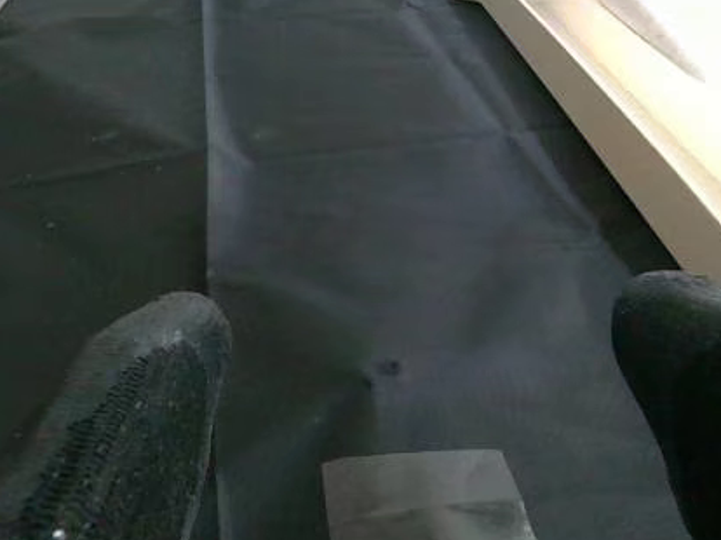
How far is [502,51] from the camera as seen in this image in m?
0.472

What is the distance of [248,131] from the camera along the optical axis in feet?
1.305

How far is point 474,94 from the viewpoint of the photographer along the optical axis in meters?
0.422

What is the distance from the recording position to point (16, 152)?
1.265 ft

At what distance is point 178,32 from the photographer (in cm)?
51.7

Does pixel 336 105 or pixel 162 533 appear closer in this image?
pixel 162 533

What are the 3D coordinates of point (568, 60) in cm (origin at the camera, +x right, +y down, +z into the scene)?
(11.8, -11.9, 39.1)

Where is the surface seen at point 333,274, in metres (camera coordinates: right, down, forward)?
(-0.011, 0.002, 0.296)

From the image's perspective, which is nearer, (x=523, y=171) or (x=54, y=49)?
(x=523, y=171)

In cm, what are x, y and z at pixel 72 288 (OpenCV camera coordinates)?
(-11.9, 0.7, 29.5)

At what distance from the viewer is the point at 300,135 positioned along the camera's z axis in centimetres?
39.3

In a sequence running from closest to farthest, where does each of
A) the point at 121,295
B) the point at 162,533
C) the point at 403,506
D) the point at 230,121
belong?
the point at 162,533 < the point at 403,506 < the point at 121,295 < the point at 230,121

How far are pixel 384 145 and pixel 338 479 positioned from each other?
0.688ft

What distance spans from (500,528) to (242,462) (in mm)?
81

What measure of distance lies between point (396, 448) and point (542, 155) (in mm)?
199

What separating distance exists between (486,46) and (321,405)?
0.327 metres

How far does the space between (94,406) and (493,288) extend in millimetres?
230

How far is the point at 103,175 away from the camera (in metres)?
0.362

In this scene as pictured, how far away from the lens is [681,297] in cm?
8.9

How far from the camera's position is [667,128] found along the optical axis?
1.168 ft

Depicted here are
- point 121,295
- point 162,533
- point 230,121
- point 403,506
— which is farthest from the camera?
point 230,121

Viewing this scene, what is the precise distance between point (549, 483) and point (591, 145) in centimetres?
20.7

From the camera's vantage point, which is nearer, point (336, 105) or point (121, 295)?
point (121, 295)
